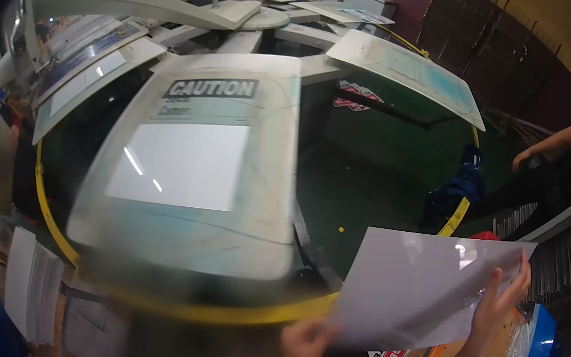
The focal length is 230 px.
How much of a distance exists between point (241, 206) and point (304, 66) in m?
0.702

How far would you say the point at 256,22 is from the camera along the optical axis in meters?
1.047

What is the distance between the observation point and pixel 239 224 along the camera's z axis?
442 millimetres

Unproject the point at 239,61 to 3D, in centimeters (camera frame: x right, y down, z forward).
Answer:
(-19.0, -47.1, 83.0)

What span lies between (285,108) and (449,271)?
1.923ft

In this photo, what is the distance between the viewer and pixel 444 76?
1.036 meters

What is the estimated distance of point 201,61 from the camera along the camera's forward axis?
0.844 metres

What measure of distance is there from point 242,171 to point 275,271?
23.6 cm

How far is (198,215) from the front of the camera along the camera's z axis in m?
0.431

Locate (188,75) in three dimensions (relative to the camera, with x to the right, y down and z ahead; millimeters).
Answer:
(-372, -397, 765)

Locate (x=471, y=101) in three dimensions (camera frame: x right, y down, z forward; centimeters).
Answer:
(100.7, -46.4, 92.0)

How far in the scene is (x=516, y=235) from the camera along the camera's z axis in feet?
3.375

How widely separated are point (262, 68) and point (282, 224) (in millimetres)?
614

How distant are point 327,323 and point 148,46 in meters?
1.454

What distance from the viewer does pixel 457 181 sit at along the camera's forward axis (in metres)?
0.777

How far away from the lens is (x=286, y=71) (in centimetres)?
78.3

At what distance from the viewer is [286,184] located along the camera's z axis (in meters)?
0.510
